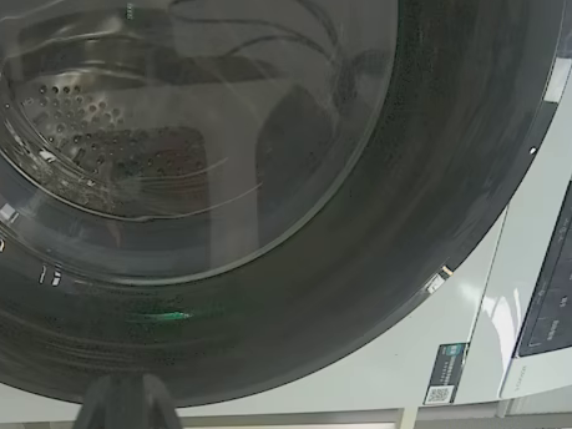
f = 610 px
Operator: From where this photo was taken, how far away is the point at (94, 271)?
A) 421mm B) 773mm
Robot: A
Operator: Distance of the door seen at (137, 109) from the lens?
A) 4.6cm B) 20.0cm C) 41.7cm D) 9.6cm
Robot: C
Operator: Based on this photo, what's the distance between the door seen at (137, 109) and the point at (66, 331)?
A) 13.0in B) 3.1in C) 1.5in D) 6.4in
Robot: D
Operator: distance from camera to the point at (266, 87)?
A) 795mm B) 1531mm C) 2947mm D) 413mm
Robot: D
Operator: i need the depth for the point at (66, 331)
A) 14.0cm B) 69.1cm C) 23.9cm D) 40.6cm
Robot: D
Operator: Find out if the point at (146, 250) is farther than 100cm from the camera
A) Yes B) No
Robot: B
